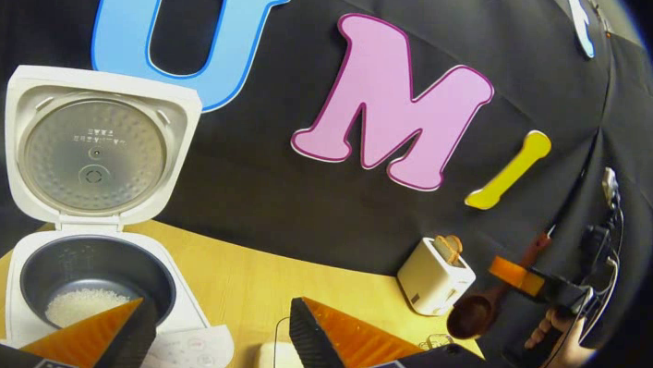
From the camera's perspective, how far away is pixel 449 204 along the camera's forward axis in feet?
2.28

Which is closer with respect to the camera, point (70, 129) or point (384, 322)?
point (70, 129)

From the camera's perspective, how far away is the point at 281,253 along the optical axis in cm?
71.7

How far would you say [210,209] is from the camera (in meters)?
0.60

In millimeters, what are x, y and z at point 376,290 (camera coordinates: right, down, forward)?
(159, 330, 778)

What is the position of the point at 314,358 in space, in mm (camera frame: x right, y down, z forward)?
(2, 83, 106)

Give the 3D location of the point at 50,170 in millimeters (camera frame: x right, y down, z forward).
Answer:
(-327, -16, 240)

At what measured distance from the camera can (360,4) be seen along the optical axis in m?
0.41

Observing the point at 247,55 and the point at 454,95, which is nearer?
the point at 247,55

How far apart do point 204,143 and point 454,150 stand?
20.24 inches

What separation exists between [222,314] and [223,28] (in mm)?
569

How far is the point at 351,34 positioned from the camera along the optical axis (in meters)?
0.43

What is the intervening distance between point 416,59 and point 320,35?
17.9cm

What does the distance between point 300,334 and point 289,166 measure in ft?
1.48

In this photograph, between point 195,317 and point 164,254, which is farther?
point 164,254

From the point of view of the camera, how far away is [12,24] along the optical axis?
23.5 centimetres

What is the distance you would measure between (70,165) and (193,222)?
39.1 centimetres

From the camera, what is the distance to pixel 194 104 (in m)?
0.32

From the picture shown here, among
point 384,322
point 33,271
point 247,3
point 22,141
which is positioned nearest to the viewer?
point 22,141

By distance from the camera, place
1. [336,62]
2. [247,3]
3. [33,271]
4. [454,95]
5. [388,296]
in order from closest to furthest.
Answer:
[33,271] → [247,3] → [336,62] → [454,95] → [388,296]

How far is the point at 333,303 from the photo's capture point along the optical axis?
0.66m

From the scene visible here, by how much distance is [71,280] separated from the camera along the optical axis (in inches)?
11.78

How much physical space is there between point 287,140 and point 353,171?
152 mm
